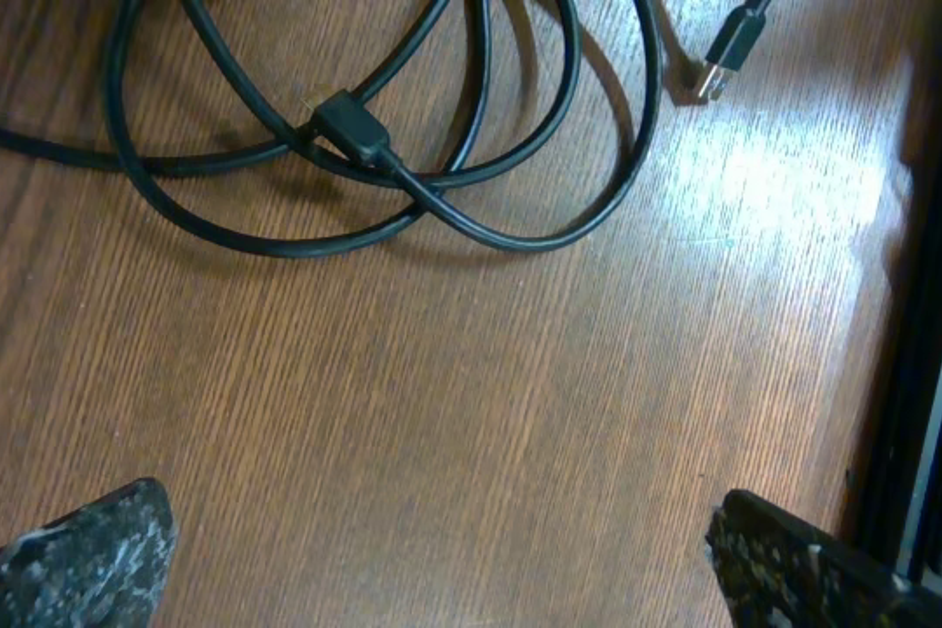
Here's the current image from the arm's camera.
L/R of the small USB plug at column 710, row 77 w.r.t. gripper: Right.
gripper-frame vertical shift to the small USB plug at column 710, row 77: Up 0.059 m.
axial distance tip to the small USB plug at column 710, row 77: 0.169 m.
